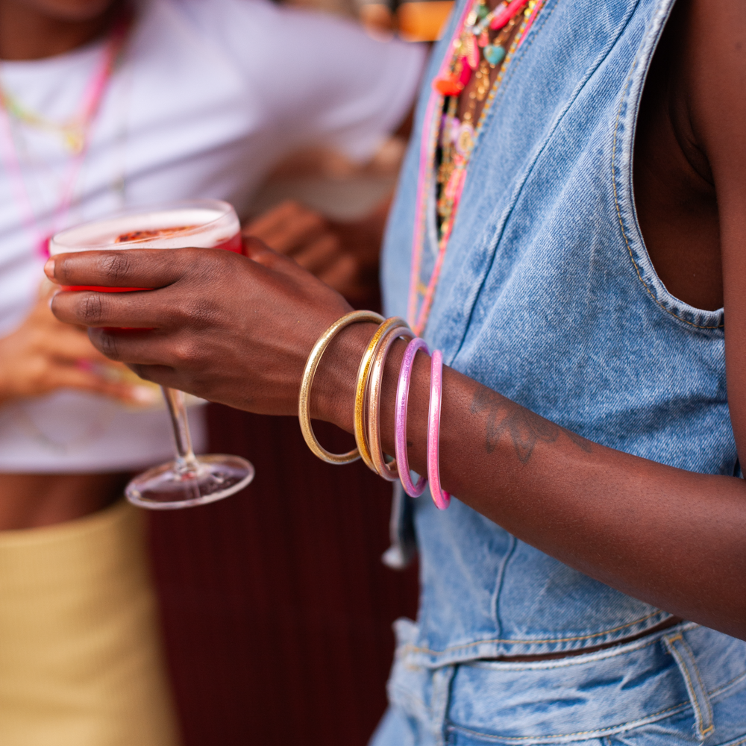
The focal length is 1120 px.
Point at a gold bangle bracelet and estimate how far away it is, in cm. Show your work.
Location: (375, 404)
Opposite edges: (378, 473), (390, 330)
Size in pixels = sqrt((390 - 378)^2 + (473 - 330)^2) = 144 px
Real size: about 6.0 cm
Depth = focal length * real size / size in pixels = 1120 * 6.0 / 144 = 46.7 cm
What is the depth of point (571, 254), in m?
0.475
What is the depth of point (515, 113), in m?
0.510
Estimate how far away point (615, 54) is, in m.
0.459
